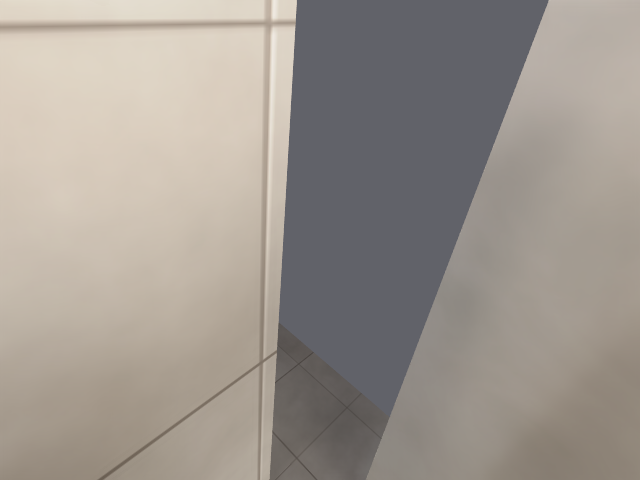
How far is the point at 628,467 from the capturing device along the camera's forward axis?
2.144 ft

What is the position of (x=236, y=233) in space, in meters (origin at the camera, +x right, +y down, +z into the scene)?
(-0.059, -0.005, 0.272)

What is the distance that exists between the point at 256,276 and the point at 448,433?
0.841 meters

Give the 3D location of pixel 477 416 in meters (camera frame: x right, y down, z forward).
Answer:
(0.347, 0.389, 0.847)

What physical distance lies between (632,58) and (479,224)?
30.2 cm

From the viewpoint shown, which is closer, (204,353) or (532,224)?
(204,353)

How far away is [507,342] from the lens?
0.726 m

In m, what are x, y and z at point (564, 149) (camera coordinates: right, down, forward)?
(0.347, -0.128, 0.546)

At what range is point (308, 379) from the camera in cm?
174.6

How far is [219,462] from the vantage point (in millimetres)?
423

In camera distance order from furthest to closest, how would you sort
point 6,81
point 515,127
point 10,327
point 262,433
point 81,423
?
point 515,127, point 262,433, point 81,423, point 10,327, point 6,81

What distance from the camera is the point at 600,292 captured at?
1.912 ft

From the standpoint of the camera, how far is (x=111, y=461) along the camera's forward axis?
0.288m

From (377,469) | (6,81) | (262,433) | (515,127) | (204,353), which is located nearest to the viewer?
(6,81)

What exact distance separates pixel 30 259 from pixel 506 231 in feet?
2.132

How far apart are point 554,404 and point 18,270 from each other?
0.829 metres

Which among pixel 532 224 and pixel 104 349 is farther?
pixel 532 224

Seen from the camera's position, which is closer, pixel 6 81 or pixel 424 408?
pixel 6 81

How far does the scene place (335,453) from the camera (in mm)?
1493

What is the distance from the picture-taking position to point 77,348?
22.0 centimetres

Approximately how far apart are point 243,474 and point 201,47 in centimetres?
49.6

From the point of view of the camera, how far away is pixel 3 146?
0.151 m

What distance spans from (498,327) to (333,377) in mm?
1173
